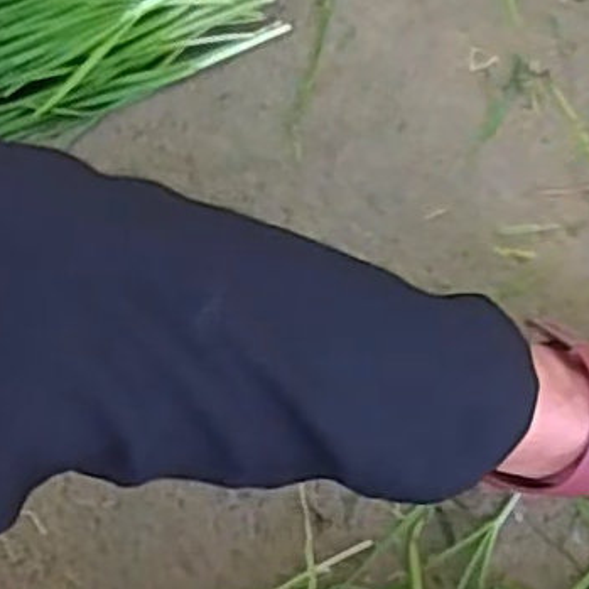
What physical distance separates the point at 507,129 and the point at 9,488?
1.629 feet

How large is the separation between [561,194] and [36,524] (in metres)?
0.411

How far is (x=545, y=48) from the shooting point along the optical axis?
2.495 feet

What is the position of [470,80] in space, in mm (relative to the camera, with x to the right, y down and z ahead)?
(130, -158, 759)

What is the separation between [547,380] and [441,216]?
213 millimetres

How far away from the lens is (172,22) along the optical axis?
0.784 meters

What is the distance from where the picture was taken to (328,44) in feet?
2.587

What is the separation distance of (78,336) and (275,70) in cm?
49.2

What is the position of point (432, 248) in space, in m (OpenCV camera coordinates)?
(0.096, -0.032, 0.712)

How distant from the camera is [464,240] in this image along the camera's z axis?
712 mm

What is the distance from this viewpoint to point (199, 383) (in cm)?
36.7

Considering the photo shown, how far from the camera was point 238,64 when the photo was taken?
789mm

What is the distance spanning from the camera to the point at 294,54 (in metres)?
0.788

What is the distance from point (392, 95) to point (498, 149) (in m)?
0.090

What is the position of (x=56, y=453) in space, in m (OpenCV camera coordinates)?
(-0.079, 0.053, 0.350)

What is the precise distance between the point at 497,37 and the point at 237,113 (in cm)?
20.2

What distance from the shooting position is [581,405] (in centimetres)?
53.9

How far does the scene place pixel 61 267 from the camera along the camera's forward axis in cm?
32.2
